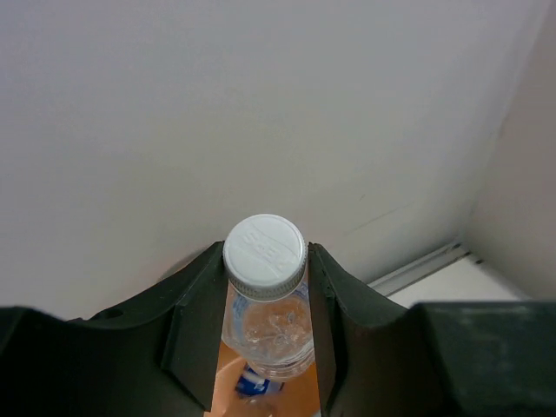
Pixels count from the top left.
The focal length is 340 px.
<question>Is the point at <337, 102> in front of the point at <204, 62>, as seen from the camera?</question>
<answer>no</answer>
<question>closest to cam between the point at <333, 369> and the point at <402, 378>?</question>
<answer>It looks like the point at <402, 378> is nearer.</answer>
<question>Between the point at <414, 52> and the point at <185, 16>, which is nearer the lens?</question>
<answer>It looks like the point at <185, 16> is nearer.</answer>
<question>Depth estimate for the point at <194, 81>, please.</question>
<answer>Looks like 34.9cm.</answer>
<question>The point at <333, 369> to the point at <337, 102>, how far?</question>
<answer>Estimated: 41.9cm.</answer>
